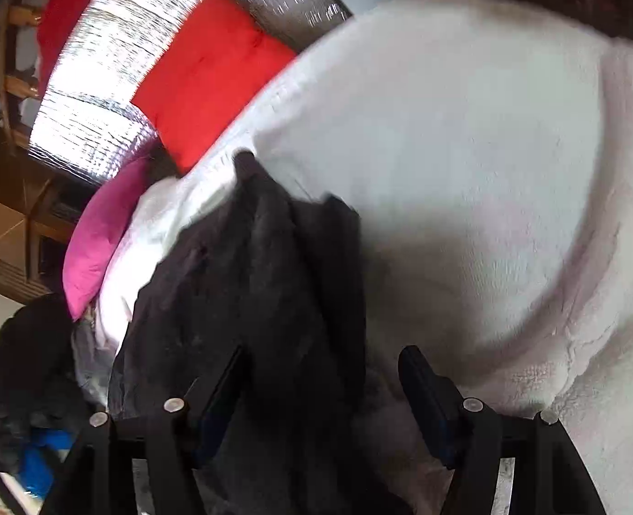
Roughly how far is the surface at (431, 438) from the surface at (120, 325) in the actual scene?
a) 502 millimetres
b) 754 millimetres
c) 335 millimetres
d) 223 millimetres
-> b
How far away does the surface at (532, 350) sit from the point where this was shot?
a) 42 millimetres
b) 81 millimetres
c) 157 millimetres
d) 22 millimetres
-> b
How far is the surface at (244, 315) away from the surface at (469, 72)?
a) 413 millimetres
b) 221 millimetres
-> b
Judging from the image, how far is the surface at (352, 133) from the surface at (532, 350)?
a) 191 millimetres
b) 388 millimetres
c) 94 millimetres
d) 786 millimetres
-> a
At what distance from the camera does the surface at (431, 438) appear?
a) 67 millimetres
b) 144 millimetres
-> a
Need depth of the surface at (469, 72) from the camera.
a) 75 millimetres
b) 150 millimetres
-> b
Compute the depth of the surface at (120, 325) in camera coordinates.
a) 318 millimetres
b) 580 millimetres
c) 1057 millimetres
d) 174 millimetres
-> b
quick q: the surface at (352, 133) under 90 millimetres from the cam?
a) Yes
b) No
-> b
